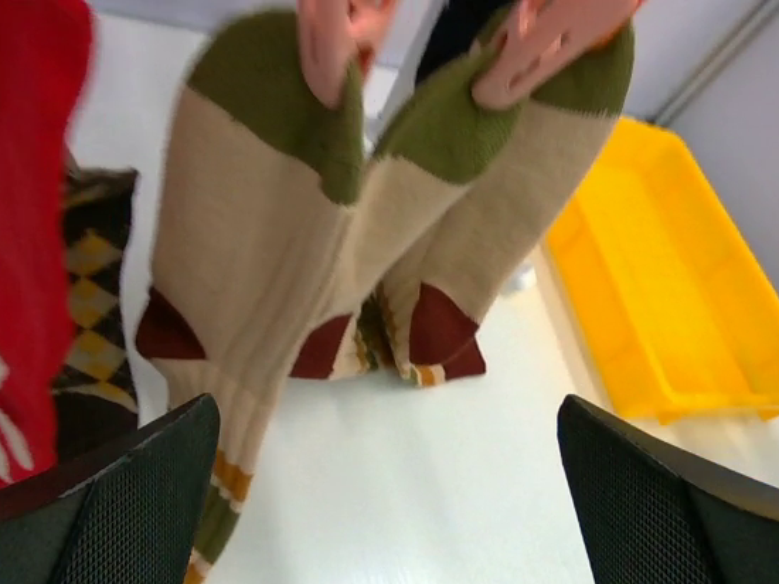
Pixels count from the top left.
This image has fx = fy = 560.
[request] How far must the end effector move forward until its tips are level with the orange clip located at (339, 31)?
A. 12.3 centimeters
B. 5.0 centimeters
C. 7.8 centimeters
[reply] B
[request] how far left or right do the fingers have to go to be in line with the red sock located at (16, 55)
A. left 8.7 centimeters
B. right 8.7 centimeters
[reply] A
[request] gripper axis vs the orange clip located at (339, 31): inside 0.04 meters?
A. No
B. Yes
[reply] A
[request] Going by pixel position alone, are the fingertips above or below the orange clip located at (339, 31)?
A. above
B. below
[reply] B
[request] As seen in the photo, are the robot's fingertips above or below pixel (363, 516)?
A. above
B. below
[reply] A
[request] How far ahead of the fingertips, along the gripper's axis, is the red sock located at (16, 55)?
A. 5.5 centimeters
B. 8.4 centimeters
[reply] A
